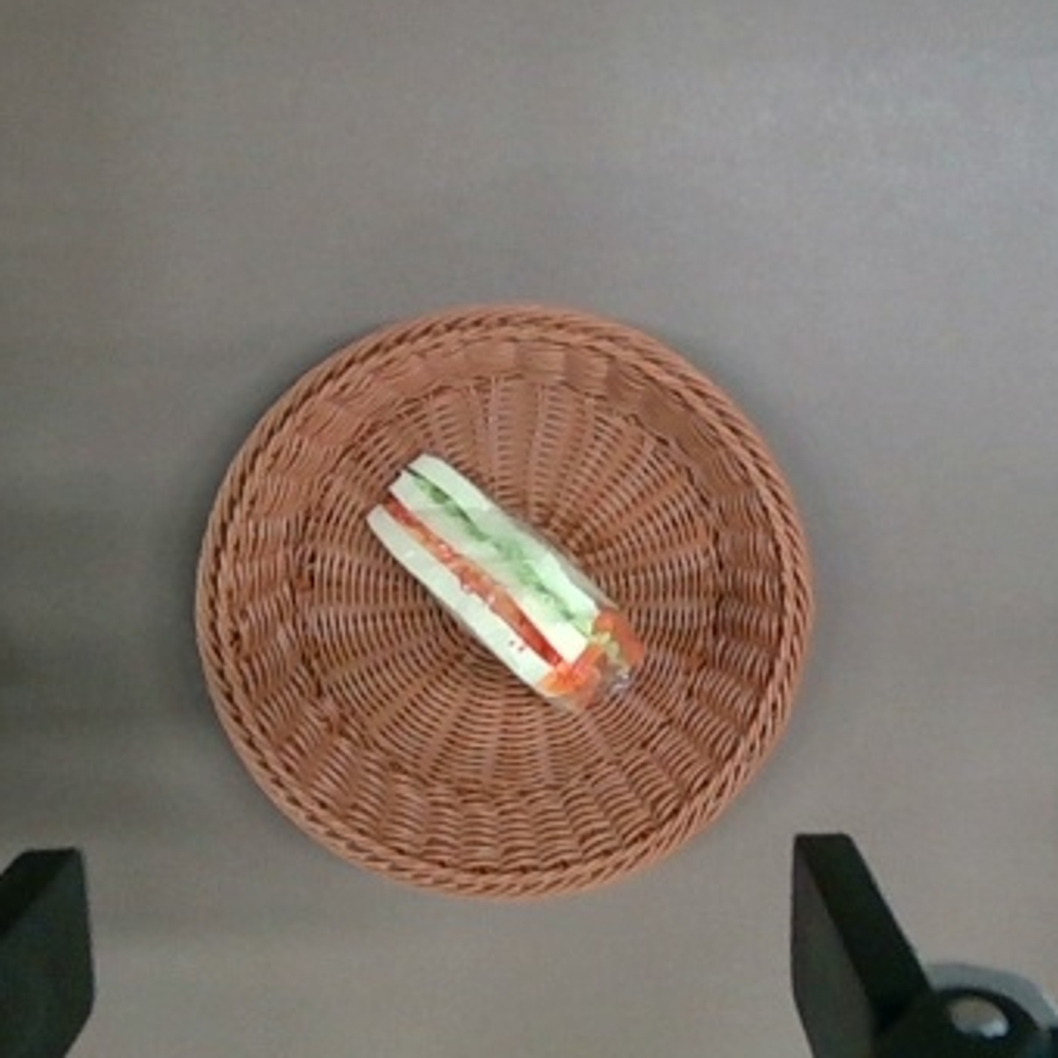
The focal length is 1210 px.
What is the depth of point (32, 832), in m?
0.633
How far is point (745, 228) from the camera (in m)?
0.618
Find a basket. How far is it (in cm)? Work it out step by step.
Position in the image: (368, 717)
Opposite edges: (208, 526), (797, 673)
Size in pixels = √((797 − 208)² + (673 − 526)²) = 607 px
Physical size ≈ 29.3 cm
Depth = focal length × physical size / size in pixels = 1210 × 29.3 / 607 = 58.4 cm
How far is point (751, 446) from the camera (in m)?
0.582
